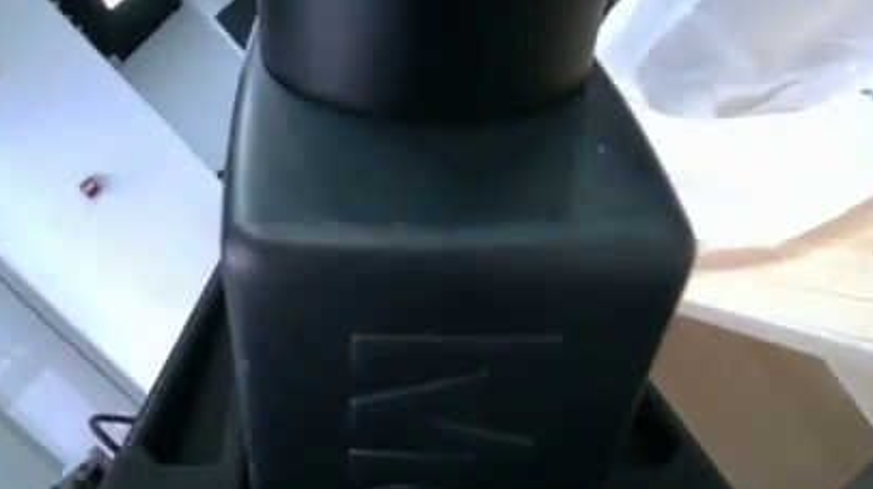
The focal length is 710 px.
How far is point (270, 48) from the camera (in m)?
0.065
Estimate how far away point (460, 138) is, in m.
0.060
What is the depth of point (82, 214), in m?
3.318
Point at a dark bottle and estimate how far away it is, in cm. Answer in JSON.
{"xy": [460, 238], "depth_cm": 5.3}
